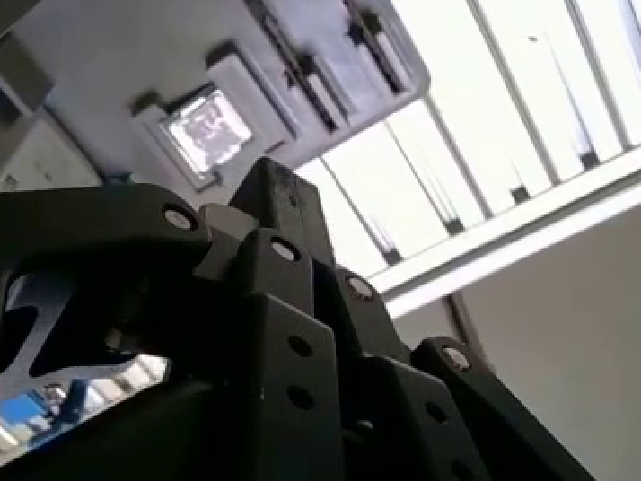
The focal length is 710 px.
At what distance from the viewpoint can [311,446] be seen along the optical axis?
0.252 feet

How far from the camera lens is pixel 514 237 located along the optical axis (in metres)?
0.42

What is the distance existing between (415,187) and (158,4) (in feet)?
0.55

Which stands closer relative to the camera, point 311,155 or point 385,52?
point 385,52

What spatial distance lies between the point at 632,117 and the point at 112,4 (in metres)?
0.27

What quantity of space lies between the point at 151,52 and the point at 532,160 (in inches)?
8.26

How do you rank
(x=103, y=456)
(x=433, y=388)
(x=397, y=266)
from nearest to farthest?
1. (x=103, y=456)
2. (x=433, y=388)
3. (x=397, y=266)

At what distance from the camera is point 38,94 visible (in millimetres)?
326

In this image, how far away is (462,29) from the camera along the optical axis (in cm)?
35.3

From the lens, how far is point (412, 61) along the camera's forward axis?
1.147 ft

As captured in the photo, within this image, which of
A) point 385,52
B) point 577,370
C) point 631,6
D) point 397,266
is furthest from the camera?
point 577,370

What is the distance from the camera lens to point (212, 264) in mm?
113

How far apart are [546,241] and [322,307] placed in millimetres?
332

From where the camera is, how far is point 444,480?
3.14 inches

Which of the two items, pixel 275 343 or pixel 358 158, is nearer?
pixel 275 343

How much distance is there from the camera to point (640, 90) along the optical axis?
37.9 cm

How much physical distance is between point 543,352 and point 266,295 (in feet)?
2.14

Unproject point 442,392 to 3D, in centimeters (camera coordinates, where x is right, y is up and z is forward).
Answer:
(1.6, -2.1, 9.9)

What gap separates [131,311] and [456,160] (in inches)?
12.04

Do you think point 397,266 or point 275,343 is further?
point 397,266

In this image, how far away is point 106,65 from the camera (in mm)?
339

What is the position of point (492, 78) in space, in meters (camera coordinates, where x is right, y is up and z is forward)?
(0.087, 0.082, 0.368)

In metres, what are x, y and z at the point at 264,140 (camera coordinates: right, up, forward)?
(-0.029, 0.051, 0.361)
